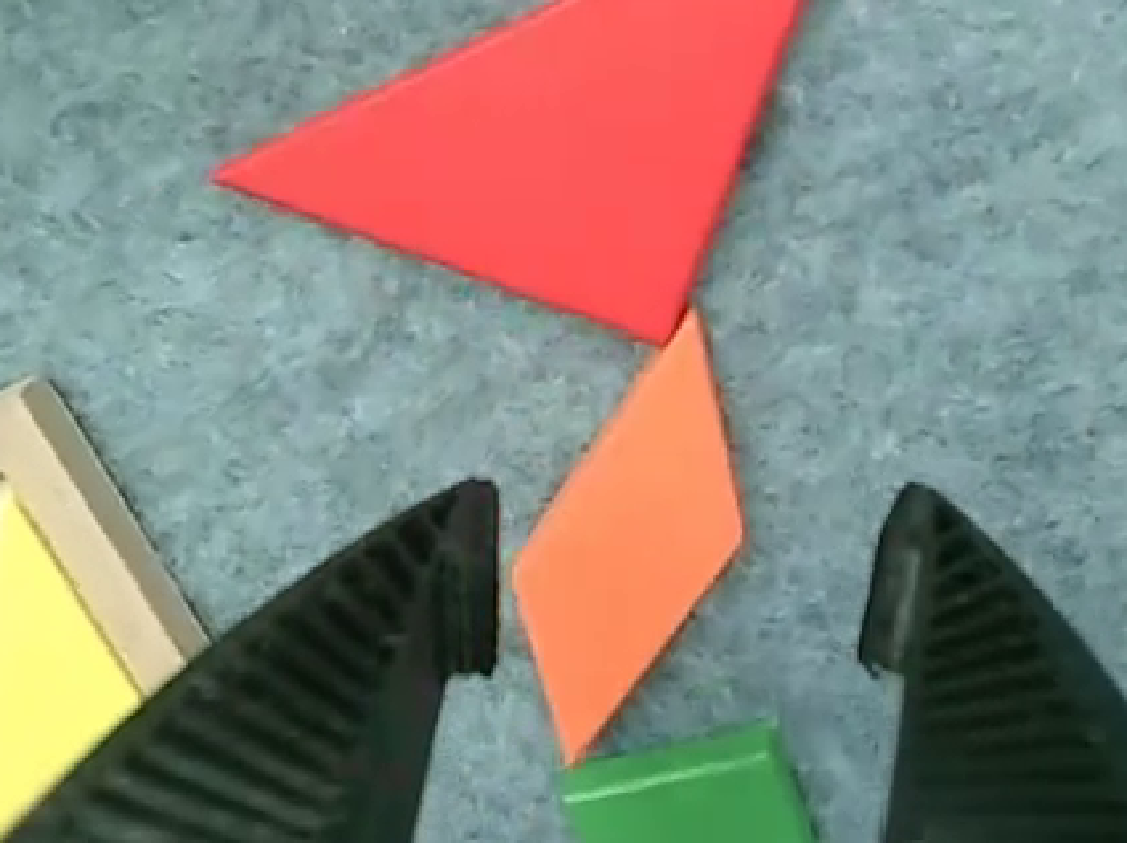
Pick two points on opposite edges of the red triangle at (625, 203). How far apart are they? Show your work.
True span ≈ 4.7 cm
Edge pixels: (532, 15), (680, 314)
Span in pixels = √((680 − 532)² + (314 − 15)²) = 334 px
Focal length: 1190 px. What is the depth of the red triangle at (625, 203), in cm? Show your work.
Distance from the camera = focal length × true span ÷ span in pixels = 1190 × 4.7 ÷ 334 = 16.7 cm
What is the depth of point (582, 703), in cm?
19.0
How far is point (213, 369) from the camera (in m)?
0.187
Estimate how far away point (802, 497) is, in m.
0.182
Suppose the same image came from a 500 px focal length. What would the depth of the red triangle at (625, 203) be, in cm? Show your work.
Distance from the camera = focal length × true span ÷ span in pixels = 500 × 4.7 ÷ 334 = 7.0 cm
